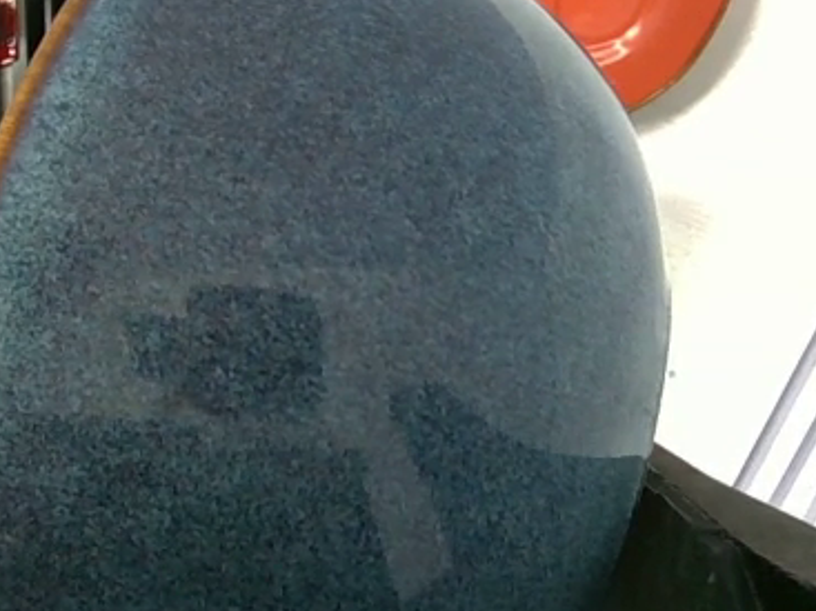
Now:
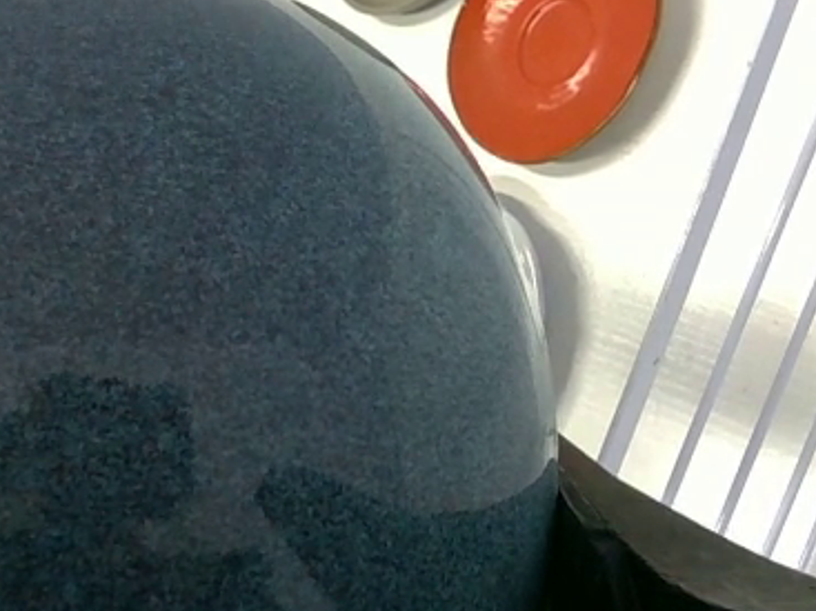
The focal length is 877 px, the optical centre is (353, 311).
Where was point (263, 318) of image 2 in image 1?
moved
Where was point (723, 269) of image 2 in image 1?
[777, 257]
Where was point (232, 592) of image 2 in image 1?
moved
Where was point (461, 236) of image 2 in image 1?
moved
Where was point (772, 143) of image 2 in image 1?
out of view
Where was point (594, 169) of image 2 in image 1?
[635, 138]
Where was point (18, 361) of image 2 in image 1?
moved
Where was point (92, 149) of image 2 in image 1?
moved
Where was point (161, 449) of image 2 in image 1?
moved
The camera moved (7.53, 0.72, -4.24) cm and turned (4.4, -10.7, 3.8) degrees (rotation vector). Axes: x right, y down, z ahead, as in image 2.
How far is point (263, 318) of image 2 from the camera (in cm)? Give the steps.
In image 1: it moved, so can't triangulate
Depth ≈ 7.5 cm
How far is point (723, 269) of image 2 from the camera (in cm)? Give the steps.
In image 1: (777, 257)
Lens distortion: small
Corrected for the turn = (777, 257) rotated by (-4.4, 10.7, -3.8) degrees = (997, 285)
Disparity in x = 997 - 723 = 274 px
Pixels from centre = 997 - 353 = 644 px
Depth = (focal length * move right - pixels from centre * move ahead) / disparity = (877 * 7.53 - 644 * (-4.24)) / 274 = (6603.81 - (-2730.56)) / 274 = 9334.37 / 274 = 34.1 cm
